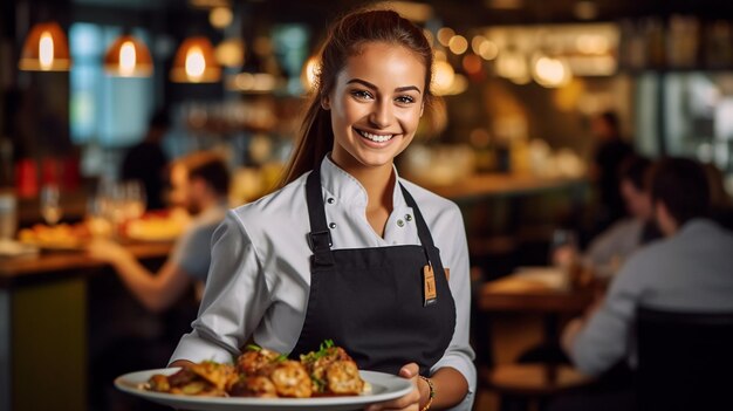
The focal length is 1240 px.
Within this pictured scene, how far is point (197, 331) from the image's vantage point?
220cm

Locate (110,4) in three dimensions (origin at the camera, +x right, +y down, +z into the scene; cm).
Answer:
(-368, -290, 1789)

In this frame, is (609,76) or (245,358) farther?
(609,76)

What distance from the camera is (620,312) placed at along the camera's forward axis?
4516 millimetres

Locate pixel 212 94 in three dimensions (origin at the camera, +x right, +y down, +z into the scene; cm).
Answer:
(-227, -164, 1834)

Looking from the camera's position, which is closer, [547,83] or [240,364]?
[240,364]

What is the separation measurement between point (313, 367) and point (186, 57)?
7.28 metres

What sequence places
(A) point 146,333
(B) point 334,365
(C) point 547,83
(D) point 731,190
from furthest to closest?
1. (C) point 547,83
2. (D) point 731,190
3. (A) point 146,333
4. (B) point 334,365

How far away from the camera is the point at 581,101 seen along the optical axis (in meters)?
17.8

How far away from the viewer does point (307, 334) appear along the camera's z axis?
83.7 inches

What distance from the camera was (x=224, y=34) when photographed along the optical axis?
18234 mm

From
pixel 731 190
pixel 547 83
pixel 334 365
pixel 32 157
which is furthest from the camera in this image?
pixel 547 83

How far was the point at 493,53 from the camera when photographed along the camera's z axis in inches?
547

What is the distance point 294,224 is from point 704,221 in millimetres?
2699

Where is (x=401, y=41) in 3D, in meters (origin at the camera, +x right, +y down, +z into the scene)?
(0.06, -0.29, 2.19)

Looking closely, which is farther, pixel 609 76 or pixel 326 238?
pixel 609 76

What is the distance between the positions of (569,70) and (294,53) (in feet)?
14.0

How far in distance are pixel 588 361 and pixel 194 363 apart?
2.96 m

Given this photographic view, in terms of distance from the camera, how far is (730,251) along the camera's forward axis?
439 centimetres

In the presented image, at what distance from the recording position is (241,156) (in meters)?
13.3

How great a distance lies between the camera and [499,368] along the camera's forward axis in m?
5.61

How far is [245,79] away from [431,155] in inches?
142

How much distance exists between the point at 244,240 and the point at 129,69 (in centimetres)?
633
